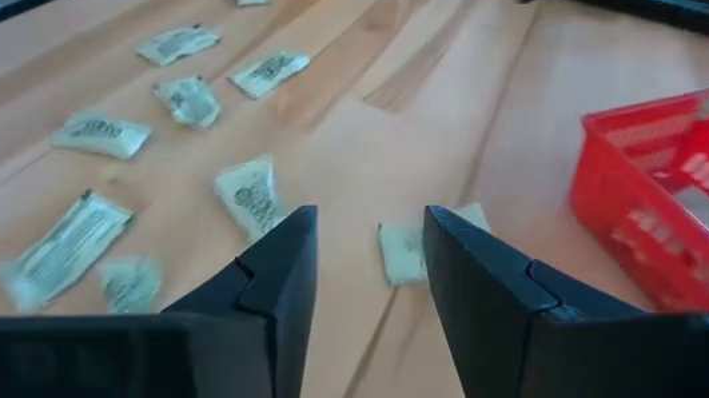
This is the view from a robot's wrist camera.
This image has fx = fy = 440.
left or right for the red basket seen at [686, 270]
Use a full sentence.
Measured against the claw, the red basket seen at [686, 270] lies right.
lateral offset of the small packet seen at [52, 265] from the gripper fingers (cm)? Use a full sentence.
The TCP must translate sideways to align with the small packet seen at [52, 265], by 13.9 centimeters to the left.
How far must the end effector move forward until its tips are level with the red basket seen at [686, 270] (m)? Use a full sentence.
Ignoring sideways offset, the red basket seen at [686, 270] is ahead of the fingertips along the gripper's pointing direction by 0.060 meters.
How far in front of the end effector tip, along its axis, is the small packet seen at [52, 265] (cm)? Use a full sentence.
Projected onto the approach axis, the distance from the fingertips to the small packet seen at [52, 265] comes to 6.8 centimeters.
